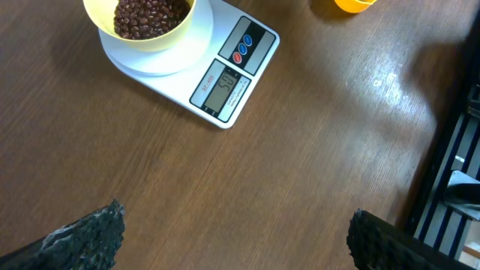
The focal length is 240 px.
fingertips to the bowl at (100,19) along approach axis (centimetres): 22
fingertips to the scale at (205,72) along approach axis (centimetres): 24
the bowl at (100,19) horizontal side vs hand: left
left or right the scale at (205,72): left
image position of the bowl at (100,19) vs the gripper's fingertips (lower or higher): higher
